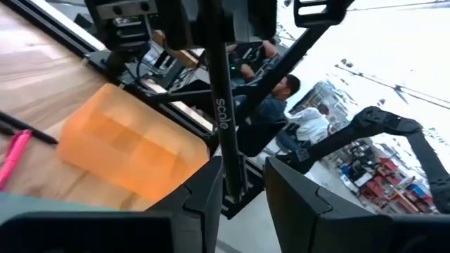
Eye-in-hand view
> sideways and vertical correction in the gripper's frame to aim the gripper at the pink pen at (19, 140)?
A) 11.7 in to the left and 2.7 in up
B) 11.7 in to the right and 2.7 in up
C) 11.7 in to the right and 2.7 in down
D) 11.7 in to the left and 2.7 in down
D
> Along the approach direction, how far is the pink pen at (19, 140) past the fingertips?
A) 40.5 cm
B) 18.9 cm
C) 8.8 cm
B
